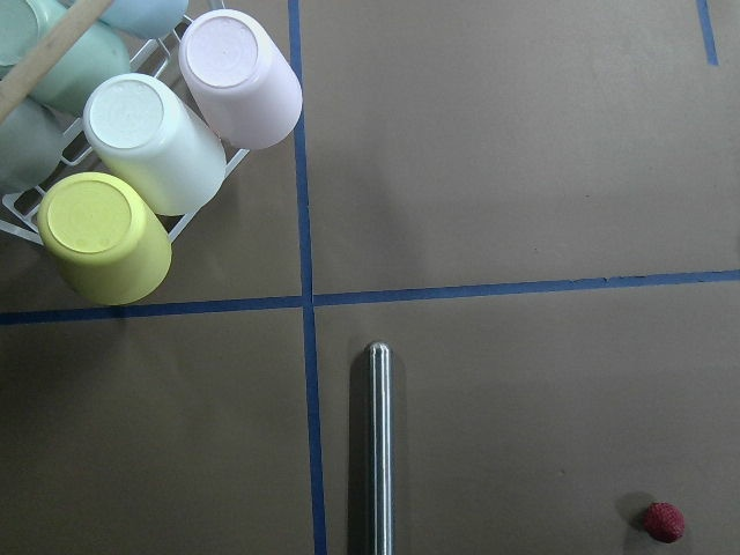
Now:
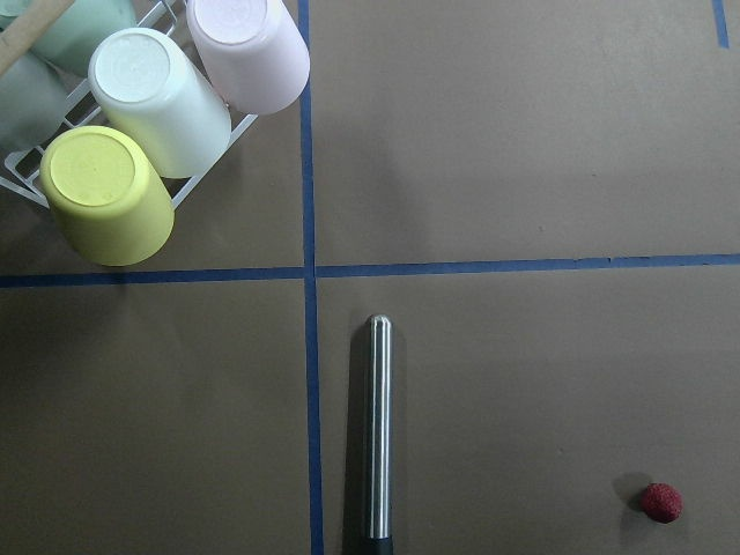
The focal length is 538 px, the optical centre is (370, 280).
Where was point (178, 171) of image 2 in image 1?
[174, 209]
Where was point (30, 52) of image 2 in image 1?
[27, 98]
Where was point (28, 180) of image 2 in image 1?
[26, 217]
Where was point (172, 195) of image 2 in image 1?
[169, 230]
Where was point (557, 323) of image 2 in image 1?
[555, 344]
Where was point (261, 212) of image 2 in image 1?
[258, 242]
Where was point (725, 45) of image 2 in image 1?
[714, 62]
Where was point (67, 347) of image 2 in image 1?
[69, 382]
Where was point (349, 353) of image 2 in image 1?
[349, 380]
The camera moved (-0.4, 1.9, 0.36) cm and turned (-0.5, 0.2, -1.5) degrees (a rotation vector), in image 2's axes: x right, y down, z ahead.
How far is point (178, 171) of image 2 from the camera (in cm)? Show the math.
Match in image 1: (174, 209)
Lens distortion: small
Without the rotation = (174, 209) rotated by (0.5, -0.2, 1.5) degrees = (174, 199)
Parallax in y = 199 − 171 = 28 px
Pixels from centre = 199 − 280 = -81 px
Depth = (focal length × move down − pixels from centre × move ahead) ÷ parallax = (538 × 1.9 − (-81) × 0.36) ÷ 28 = (1022.2 − (-29.16)) ÷ 28 = 1051.36 ÷ 28 = 37.5 cm
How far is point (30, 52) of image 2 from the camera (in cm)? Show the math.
Match in image 1: (27, 98)
Lens distortion: small
Without the rotation = (27, 98) rotated by (0.5, -0.2, 1.5) degrees = (28, 83)
Parallax in y = 83 − 52 = 31 px
Pixels from centre = 83 − 280 = -197 px
Depth = (focal length × move down − pixels from centre × move ahead) ÷ parallax = (538 × 1.9 − (-197) × 0.36) ÷ 31 = (1022.2 − (-70.92)) ÷ 31 = 1093.12 ÷ 31 = 35.3 cm
